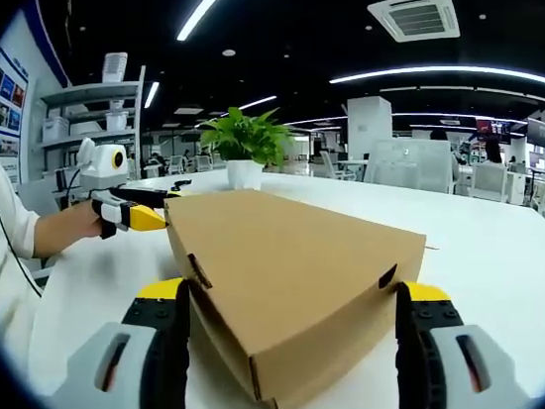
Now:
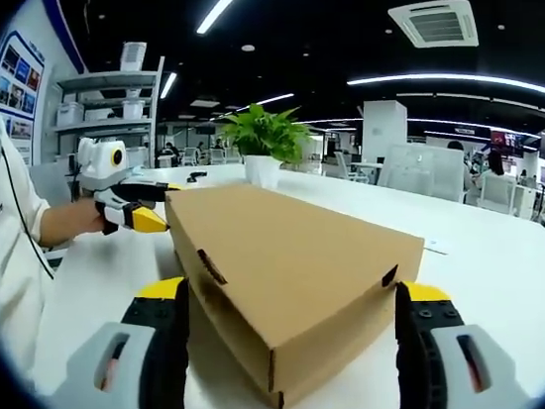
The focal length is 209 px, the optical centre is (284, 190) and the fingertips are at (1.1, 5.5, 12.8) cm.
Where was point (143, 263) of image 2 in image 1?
[139, 268]
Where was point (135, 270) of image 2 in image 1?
[132, 275]
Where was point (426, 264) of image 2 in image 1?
[426, 263]
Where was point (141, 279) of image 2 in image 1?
[138, 283]
